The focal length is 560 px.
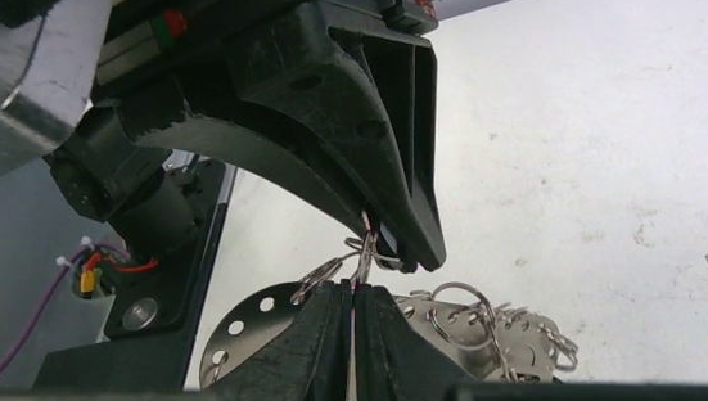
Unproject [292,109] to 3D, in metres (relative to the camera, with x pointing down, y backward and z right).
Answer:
(-0.021, -0.131, -0.014)

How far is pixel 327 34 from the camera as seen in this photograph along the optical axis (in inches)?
4.38

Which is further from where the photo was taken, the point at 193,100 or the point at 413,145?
the point at 413,145

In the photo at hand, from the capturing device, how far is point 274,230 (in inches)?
18.41

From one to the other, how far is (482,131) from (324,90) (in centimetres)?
36.9

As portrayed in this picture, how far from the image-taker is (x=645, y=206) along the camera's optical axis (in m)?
0.365

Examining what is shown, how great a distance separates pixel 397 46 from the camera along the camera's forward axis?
16.9cm

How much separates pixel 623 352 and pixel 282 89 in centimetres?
26.6

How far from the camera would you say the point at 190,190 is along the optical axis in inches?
21.26

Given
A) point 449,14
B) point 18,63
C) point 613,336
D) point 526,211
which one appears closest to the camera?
point 18,63

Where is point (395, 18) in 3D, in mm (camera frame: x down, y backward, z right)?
(-49, -152, 11)

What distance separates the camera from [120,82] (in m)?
0.126

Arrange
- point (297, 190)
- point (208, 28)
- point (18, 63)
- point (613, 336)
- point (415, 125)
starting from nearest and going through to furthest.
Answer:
point (18, 63) < point (208, 28) < point (297, 190) < point (415, 125) < point (613, 336)

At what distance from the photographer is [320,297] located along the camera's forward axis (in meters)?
0.128

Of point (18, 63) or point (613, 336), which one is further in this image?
point (613, 336)

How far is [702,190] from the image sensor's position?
359 millimetres

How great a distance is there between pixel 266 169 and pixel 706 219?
0.307 metres

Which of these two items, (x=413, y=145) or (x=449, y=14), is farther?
(x=449, y=14)

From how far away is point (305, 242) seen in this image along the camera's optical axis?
0.445 metres

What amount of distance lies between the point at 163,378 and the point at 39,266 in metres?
0.232

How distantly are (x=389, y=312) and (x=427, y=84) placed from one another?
0.106 meters

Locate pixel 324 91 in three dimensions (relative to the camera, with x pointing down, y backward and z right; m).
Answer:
(-0.024, -0.125, -0.007)

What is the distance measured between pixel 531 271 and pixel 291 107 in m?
0.270
